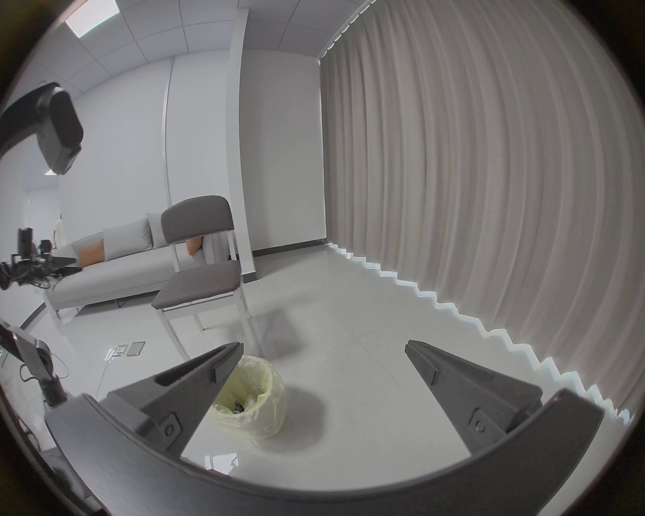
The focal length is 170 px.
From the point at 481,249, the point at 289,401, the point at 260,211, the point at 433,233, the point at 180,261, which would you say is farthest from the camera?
the point at 260,211

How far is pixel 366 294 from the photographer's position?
4.315 feet

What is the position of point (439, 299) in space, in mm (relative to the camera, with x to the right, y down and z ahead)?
(826, 284, 1070)

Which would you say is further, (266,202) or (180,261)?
(266,202)

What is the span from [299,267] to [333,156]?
1.451m

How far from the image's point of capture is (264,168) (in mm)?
1988

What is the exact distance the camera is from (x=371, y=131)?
136.5cm

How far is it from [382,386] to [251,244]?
2.106 metres

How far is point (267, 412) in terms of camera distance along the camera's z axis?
37.3 cm

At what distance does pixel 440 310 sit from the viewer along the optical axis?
40.64 inches

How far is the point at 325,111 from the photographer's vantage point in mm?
1944

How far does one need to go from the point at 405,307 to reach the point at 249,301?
116.4 cm

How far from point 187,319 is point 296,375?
0.956 metres

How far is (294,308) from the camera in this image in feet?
3.933

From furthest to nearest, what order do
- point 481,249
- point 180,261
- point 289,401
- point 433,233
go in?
1. point 180,261
2. point 433,233
3. point 481,249
4. point 289,401

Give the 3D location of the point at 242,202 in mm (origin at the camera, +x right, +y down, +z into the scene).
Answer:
(-683, -483, 1377)

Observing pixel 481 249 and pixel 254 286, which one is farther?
pixel 254 286

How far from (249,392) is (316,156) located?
2.571m

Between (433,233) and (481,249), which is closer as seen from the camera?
(481,249)

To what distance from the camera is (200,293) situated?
22.65 inches

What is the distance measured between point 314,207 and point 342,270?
1114 mm

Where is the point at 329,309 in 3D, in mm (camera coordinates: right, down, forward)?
(48, 349, 1164)

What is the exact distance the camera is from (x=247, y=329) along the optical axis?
0.718 meters
